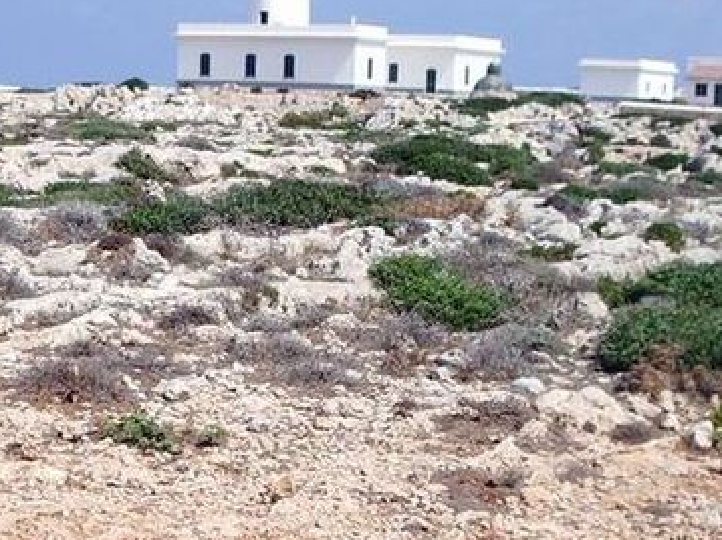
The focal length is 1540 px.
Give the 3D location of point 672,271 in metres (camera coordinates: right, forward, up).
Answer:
(3.13, 15.92, -0.02)

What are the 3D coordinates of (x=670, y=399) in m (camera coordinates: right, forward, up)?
(2.36, 12.01, -1.00)

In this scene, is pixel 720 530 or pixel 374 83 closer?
pixel 720 530

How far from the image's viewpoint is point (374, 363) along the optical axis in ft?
41.4

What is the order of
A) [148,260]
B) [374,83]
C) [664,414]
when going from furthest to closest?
[374,83] > [148,260] > [664,414]

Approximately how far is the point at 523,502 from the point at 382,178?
54.1ft

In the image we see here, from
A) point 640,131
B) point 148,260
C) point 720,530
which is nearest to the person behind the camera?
point 720,530

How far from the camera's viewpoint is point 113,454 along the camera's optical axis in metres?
9.80

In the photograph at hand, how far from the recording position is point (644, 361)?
12578 mm

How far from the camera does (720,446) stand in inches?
436

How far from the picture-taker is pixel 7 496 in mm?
8782

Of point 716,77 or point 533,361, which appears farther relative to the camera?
point 716,77

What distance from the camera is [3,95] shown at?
179ft

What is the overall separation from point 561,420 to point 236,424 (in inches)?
94.4

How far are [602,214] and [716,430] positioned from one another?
11.1m

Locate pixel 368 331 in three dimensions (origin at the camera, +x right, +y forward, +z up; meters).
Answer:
(0.06, 13.39, -0.53)

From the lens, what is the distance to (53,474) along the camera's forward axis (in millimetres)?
9272

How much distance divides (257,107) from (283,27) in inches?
506

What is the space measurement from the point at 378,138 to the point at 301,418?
89.3 ft

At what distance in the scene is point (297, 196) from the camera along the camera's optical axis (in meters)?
20.3

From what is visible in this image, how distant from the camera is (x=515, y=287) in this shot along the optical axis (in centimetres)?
1538

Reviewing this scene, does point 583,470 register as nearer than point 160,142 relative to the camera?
Yes

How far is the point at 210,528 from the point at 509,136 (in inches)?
1231
